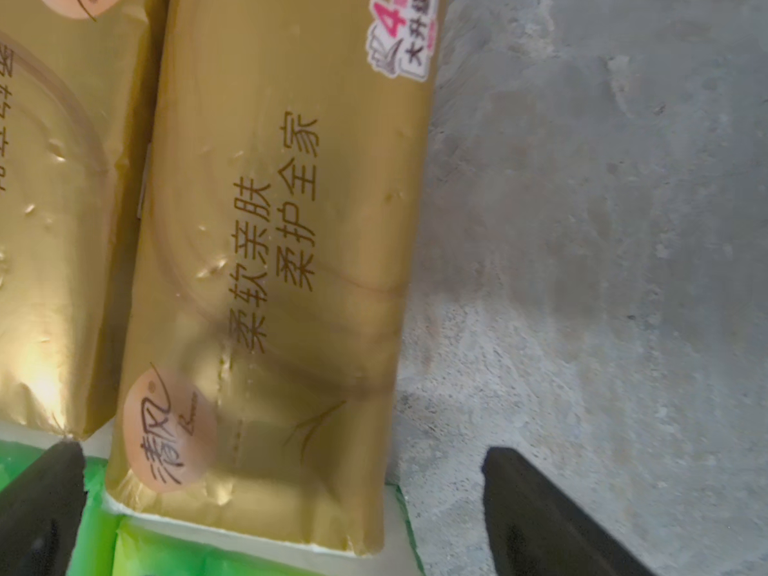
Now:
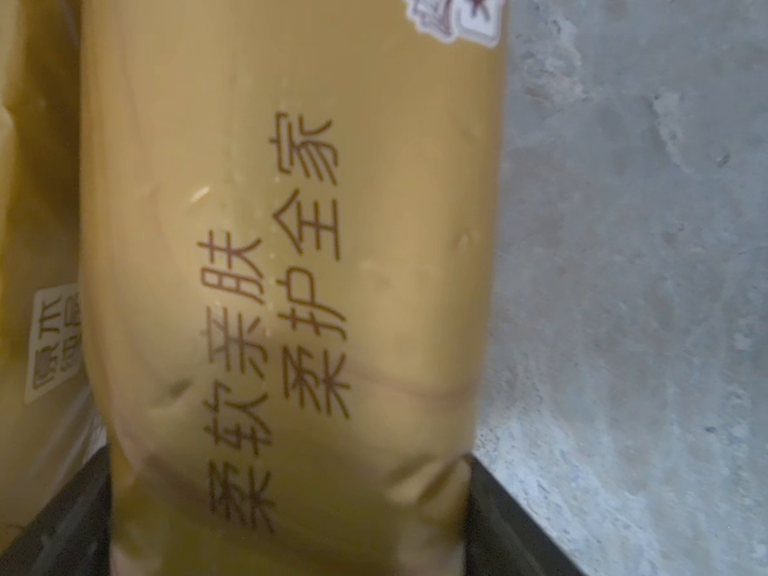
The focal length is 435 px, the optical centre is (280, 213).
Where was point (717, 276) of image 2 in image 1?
[647, 200]
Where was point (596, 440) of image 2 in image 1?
[542, 319]
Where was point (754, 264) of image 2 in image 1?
[677, 193]
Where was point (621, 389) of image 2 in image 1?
[564, 282]
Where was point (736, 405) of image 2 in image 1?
[653, 300]
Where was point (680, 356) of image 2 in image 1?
[613, 260]
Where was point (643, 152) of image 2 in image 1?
[597, 101]
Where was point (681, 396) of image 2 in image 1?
[611, 290]
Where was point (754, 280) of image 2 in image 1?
[676, 205]
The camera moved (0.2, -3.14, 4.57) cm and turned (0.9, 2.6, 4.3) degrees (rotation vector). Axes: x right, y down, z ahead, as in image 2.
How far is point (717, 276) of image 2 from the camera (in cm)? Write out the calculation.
Same point in image 1: (647, 200)
Lens distortion: small
Without the rotation = (647, 200) rotated by (-0.9, -2.6, -4.3) degrees = (613, 181)
Shift in x = 613 - 717 = -104 px
Pixels from centre = 613 - 280 = 333 px
Depth = (focal length * move right - pixels from centre * move ahead) / shift = (435 * 0.2 - 333 * 4.57) / (-104) = (87 - 1521.81) / (-104) = -1434.81 / (-104) = 13.8 cm
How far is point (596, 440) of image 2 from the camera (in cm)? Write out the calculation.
Same point in image 1: (542, 319)
Lens distortion: small, but non-square pixels can throw off triangulation
Depth by eye: about 13.8 cm
